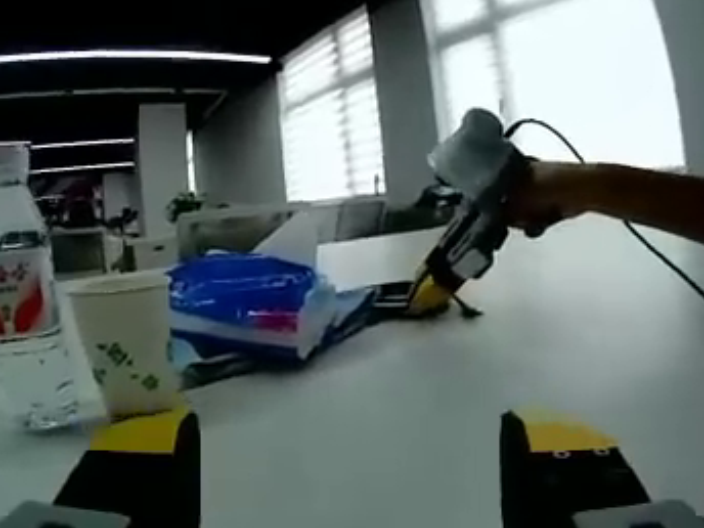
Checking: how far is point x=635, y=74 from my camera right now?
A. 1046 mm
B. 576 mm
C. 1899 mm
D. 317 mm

C

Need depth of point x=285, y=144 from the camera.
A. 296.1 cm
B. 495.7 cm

B

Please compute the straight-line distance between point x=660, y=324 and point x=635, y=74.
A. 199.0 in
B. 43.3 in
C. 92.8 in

C

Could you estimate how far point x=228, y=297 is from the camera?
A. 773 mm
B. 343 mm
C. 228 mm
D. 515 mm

B

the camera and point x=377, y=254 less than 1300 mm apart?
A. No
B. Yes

B

